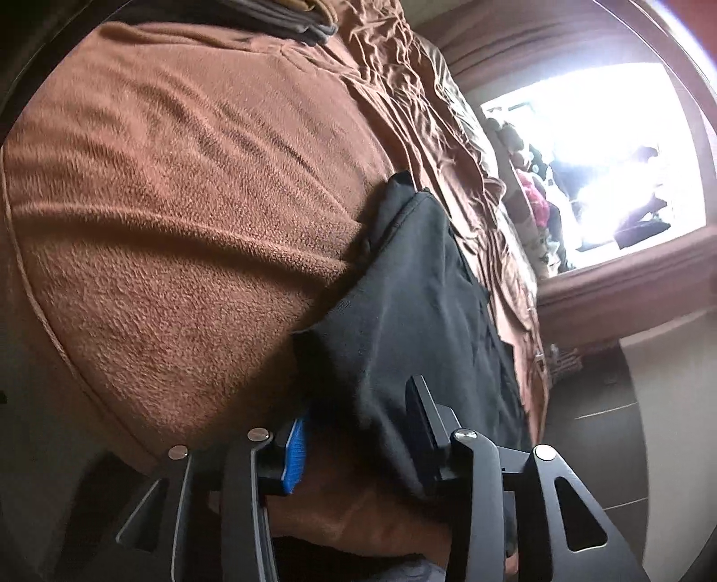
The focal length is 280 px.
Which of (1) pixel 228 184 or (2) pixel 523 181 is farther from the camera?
(2) pixel 523 181

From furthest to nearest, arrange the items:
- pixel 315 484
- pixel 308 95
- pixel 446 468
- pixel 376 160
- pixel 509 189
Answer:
1. pixel 509 189
2. pixel 376 160
3. pixel 308 95
4. pixel 315 484
5. pixel 446 468

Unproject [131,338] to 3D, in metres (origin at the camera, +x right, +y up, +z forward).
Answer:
(-0.075, -0.009, 0.067)

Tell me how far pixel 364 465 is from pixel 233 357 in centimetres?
8.9

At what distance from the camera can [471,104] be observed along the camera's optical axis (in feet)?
3.687

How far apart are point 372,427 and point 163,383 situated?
90mm

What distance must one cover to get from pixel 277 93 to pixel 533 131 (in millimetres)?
2384

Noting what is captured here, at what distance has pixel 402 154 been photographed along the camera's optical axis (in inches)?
11.82

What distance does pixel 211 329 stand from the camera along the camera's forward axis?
0.304ft

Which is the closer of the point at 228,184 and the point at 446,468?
the point at 446,468

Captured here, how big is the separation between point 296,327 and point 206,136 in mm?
112

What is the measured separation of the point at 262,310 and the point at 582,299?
2.015 meters

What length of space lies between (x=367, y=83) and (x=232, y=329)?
17.84 inches

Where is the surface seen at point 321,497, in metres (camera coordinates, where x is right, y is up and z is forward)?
(-0.018, -0.088, 0.108)

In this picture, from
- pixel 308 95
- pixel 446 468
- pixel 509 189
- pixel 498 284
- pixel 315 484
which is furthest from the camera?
pixel 509 189

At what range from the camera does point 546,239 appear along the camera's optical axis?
1.487 m

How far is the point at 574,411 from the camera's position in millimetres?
1372

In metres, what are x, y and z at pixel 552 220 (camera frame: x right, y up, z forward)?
(1.321, 0.625, 1.487)

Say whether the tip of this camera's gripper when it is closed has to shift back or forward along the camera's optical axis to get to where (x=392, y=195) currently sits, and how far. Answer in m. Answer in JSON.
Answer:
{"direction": "forward", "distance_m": 0.099}

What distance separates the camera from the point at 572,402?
4.710 feet

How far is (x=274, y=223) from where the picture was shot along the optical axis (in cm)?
13.2

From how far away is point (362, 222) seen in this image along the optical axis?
20.3 cm

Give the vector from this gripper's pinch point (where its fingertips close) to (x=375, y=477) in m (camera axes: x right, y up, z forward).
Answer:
(0.009, -0.058, 0.003)

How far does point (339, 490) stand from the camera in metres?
0.116

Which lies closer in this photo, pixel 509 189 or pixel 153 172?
pixel 153 172

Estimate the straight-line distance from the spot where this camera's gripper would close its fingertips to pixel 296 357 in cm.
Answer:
3.3

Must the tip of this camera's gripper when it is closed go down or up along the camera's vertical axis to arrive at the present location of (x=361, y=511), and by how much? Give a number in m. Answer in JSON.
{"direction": "down", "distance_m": 0.074}
